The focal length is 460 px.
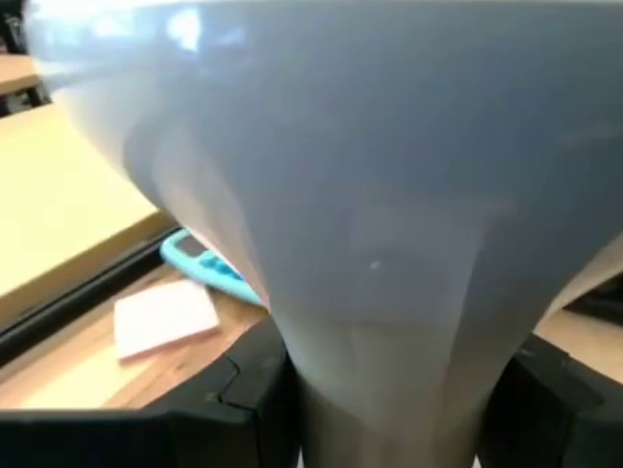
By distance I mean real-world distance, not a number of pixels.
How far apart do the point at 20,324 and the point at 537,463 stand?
41.5cm

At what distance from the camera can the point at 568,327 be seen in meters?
0.324

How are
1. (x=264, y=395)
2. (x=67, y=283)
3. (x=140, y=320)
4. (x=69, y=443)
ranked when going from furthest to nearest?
(x=67, y=283) > (x=140, y=320) > (x=264, y=395) > (x=69, y=443)

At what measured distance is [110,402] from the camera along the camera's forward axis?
318mm

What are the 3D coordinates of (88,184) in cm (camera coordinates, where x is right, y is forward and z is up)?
(-31.5, 66.5, 7.0)

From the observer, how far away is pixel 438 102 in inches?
1.69

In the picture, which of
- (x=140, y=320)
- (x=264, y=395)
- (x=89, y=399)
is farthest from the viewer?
(x=140, y=320)

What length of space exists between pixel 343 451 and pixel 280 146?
0.053 m

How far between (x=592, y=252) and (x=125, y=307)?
0.403m

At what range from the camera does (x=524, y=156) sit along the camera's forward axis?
4.5 cm

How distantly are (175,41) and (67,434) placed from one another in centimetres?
3.7

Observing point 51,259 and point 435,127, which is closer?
point 435,127

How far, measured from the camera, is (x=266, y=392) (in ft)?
0.205

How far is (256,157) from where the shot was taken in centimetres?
5.1

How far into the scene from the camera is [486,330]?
60 mm

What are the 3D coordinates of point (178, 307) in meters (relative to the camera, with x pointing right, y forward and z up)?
(-0.111, 0.391, -0.062)

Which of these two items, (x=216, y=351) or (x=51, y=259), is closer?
(x=216, y=351)

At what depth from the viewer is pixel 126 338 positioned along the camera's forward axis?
1.200ft

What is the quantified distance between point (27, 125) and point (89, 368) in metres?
0.877

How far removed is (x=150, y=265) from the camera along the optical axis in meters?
0.453

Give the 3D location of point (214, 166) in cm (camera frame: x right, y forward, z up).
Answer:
(-1.1, 5.4, 0.8)

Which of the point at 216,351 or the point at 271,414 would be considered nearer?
the point at 271,414

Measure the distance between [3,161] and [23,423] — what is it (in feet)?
3.050
